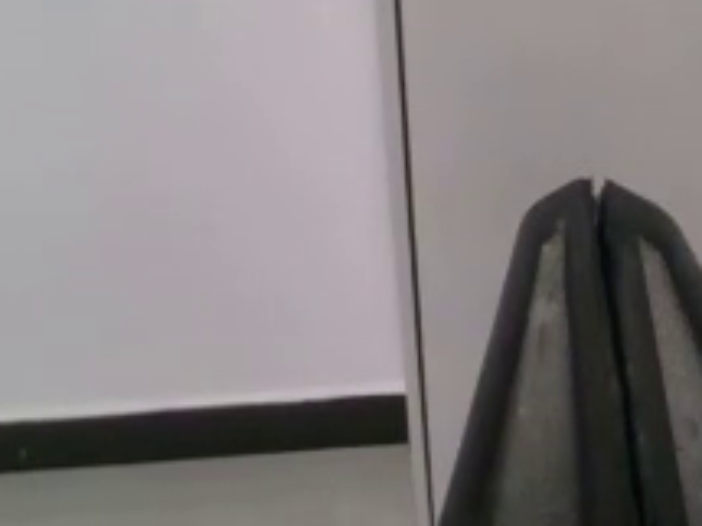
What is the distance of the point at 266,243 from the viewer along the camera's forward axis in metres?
0.987

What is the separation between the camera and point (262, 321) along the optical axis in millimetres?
1049

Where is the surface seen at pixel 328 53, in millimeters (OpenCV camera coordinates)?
(-16, -166, 865)

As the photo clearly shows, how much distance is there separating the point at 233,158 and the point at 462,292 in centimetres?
33.7

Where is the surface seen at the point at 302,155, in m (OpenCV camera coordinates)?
(-0.039, -0.092, 0.927)

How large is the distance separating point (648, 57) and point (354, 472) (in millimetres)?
674

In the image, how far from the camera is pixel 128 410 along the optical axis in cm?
111.8

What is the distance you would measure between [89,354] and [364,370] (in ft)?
0.862

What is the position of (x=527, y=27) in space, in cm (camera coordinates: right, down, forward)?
(9.0, -12.0, 54.1)

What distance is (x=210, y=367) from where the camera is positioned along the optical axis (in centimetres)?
108.6

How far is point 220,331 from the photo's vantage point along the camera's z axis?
105.5 centimetres

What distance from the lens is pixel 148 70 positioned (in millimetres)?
875

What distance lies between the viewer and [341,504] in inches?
43.24

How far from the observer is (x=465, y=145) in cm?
58.5

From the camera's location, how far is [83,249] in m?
0.990
